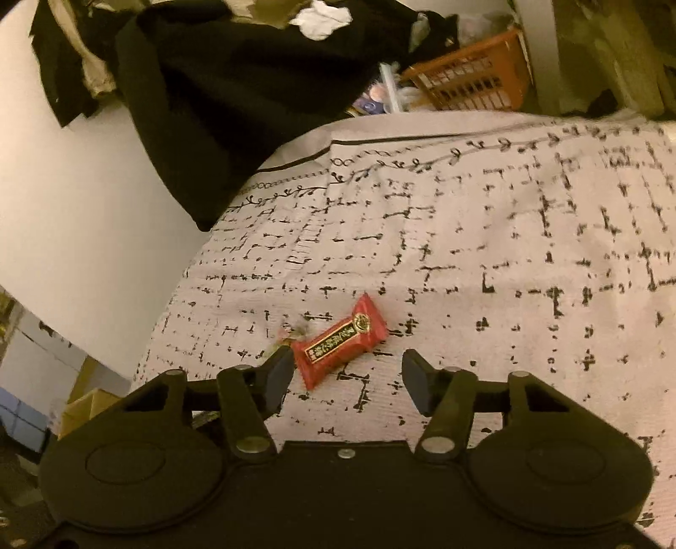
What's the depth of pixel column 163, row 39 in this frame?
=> roughly 26.4 cm
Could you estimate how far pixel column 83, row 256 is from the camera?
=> roughly 92.9 cm
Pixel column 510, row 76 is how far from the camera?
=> roughly 24.2 cm
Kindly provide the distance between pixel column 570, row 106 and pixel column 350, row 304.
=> roughly 64.8 cm
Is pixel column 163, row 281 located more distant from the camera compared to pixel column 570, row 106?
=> yes
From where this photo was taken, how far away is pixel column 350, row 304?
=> roughly 22.1 cm
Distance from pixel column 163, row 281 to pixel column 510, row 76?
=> roughly 141.7 cm
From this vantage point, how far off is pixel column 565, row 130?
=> roughly 20.4 cm
